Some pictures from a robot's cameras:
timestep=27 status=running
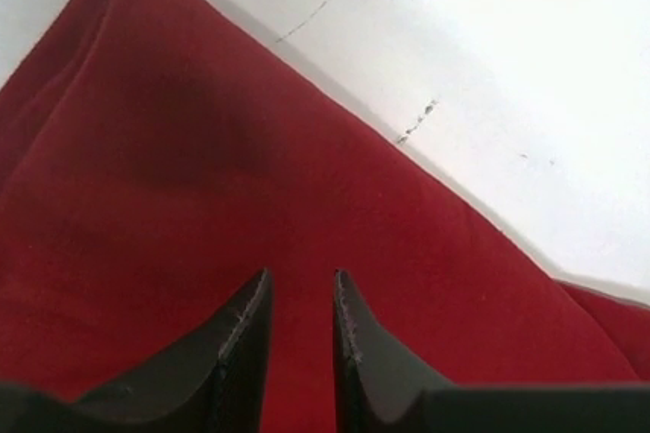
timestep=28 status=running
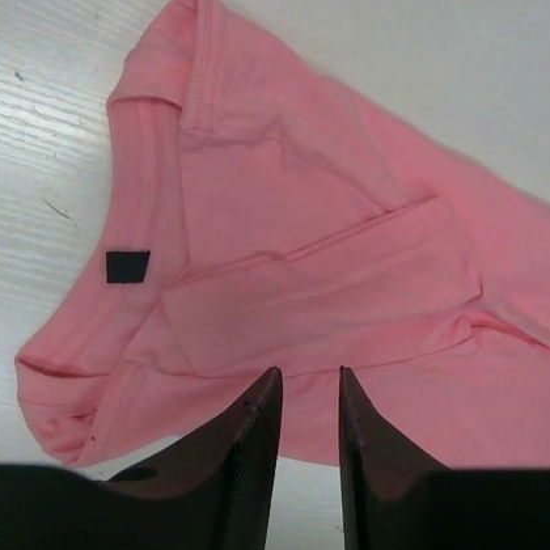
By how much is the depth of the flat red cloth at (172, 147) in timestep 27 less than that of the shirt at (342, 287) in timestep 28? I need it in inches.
5.3
